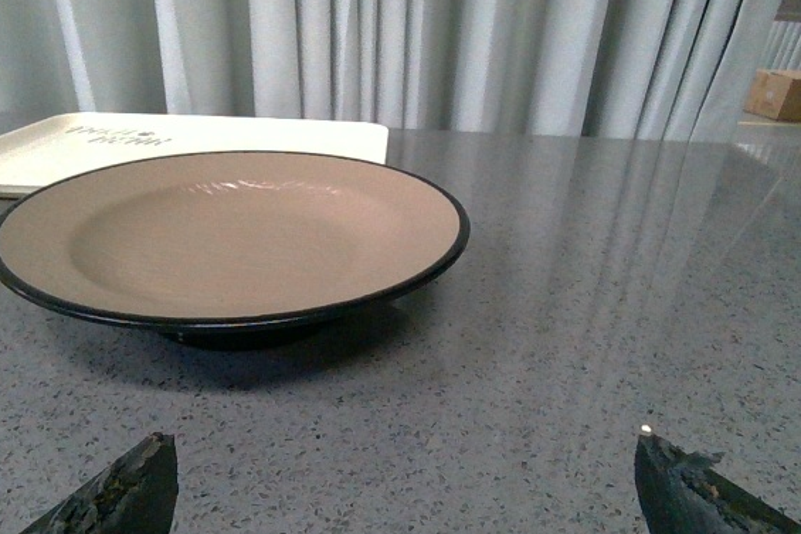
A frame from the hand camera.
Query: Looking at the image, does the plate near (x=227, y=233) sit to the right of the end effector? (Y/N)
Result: N
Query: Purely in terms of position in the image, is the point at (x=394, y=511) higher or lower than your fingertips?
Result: Lower
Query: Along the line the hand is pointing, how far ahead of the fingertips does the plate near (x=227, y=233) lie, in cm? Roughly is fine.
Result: Around 23 centimetres
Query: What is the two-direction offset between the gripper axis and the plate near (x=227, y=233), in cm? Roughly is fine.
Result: 8 centimetres left and 5 centimetres down
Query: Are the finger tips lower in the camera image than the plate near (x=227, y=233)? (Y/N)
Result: Y
